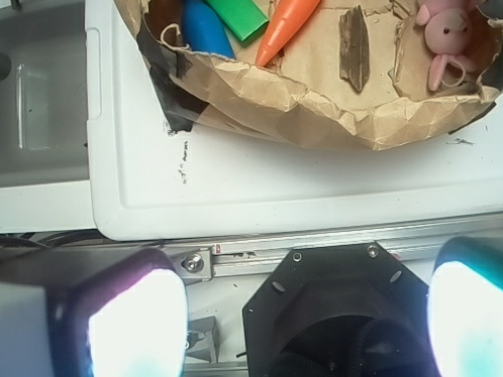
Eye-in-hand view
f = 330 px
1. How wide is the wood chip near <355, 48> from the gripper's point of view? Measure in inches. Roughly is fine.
About 1 in across.
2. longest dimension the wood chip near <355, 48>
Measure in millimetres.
I'd guess 74 mm.
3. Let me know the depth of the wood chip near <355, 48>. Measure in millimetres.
291 mm.
